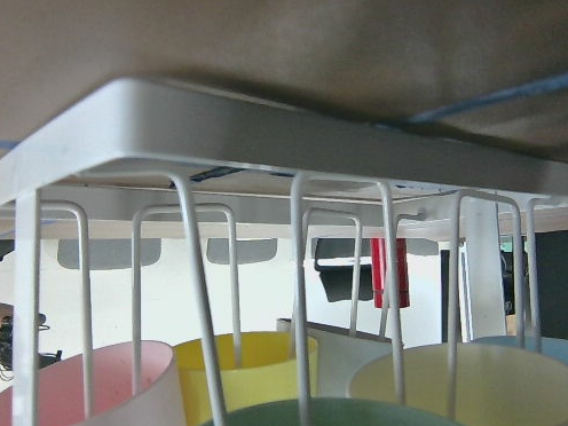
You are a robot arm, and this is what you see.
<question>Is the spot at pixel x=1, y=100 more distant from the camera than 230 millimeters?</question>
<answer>No.</answer>
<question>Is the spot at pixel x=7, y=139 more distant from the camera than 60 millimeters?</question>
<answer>Yes.</answer>
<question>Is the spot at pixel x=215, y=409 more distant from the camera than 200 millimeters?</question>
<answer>No.</answer>
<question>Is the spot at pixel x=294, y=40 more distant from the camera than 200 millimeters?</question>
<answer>No.</answer>
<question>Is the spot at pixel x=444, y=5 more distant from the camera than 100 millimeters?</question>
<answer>No.</answer>
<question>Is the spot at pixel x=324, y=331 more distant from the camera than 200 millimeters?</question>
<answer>Yes.</answer>
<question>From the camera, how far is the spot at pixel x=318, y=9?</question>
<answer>Roughly 73 millimeters.</answer>
